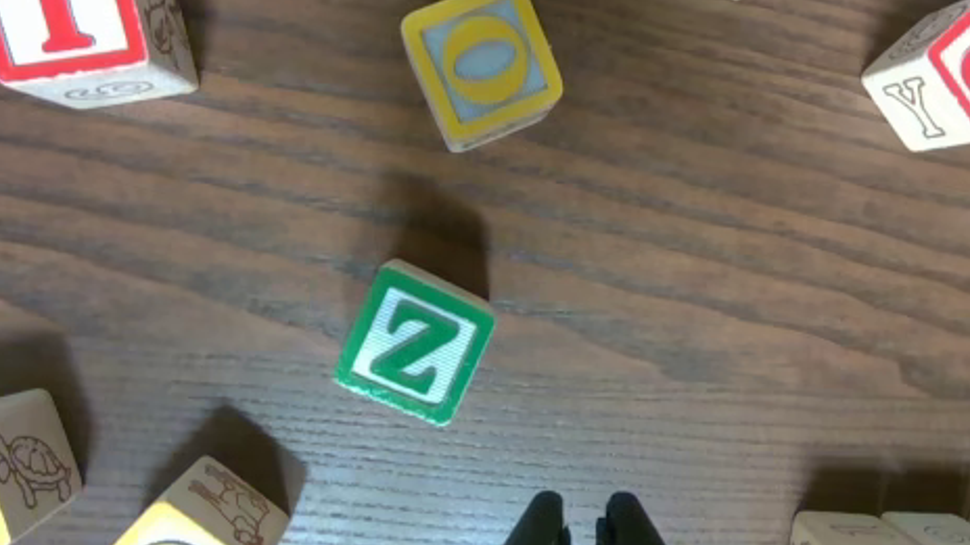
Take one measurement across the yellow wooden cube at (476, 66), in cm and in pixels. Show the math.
Physical span ≈ 3.0 cm
Endpoints: (422, 87), (545, 40)
Apparent span = √((545 - 422)² + (87 - 40)²) = 132 px
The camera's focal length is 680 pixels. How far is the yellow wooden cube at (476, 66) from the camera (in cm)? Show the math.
Distance = focal length · physical span / apparent span = 680 · 3.0 / 132 = 15.5 cm
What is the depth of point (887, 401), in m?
0.217
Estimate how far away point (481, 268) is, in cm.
18.9
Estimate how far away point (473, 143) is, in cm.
17.1
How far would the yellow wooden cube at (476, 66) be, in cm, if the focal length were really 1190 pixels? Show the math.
Distance = focal length · physical span / apparent span = 1190 · 3.0 / 132 = 27.0 cm
